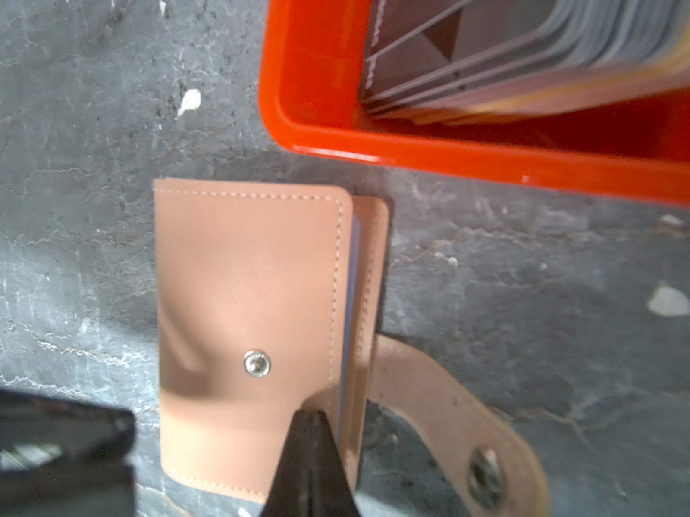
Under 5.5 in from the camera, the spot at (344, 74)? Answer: Yes.
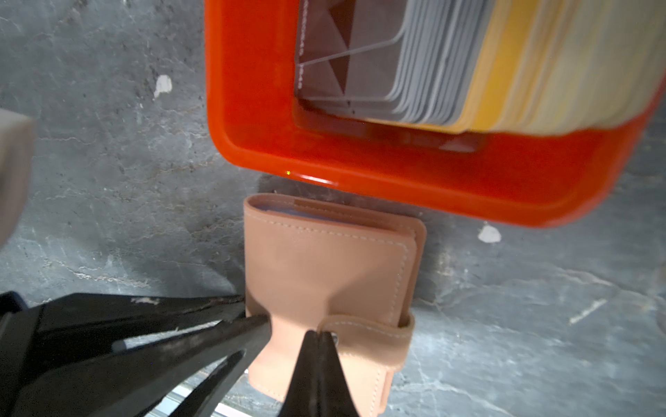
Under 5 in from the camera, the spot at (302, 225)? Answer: Yes.
